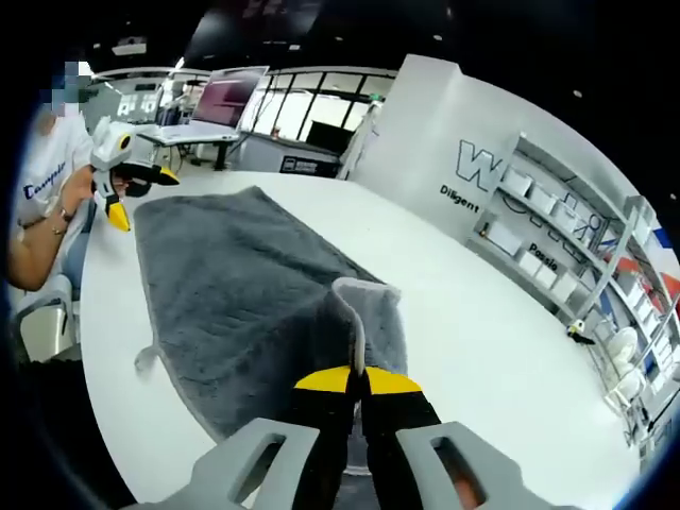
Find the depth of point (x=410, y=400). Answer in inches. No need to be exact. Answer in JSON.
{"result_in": 3}
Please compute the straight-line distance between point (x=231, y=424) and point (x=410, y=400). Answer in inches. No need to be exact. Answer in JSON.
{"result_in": 5}
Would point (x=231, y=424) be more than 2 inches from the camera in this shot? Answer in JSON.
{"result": true}
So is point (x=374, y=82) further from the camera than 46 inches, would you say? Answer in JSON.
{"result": true}
